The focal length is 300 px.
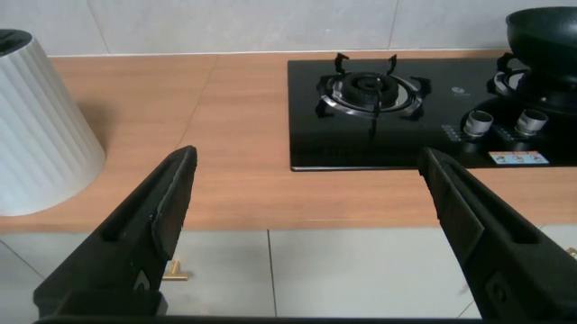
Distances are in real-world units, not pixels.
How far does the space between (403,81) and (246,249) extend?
50.7 cm

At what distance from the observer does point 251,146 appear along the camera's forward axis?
0.513m

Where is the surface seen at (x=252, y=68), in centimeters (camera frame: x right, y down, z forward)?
(-9.1, -23.4, 75.5)

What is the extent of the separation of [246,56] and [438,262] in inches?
26.51

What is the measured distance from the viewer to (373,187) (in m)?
0.444

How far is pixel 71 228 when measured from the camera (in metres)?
0.393

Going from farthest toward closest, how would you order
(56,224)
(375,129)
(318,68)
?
(318,68) → (375,129) → (56,224)

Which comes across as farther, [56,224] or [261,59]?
[261,59]

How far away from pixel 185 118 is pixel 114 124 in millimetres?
131

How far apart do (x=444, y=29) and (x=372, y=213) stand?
0.696 metres

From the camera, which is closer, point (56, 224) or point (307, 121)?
point (56, 224)

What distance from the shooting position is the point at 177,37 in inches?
32.40

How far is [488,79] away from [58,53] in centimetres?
115.4

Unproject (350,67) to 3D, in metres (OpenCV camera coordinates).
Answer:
(0.153, -0.231, 0.738)

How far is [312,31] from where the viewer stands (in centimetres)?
82.7

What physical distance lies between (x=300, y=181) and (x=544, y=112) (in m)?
0.526

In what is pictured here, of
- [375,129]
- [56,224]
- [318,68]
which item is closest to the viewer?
[56,224]

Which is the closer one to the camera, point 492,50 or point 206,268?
point 206,268

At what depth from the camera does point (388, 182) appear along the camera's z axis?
45.2cm

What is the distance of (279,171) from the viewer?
1.531 feet

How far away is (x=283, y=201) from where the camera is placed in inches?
16.68

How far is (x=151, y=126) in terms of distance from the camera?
560 mm

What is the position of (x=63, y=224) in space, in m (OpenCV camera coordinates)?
(-0.298, 0.085, 0.391)
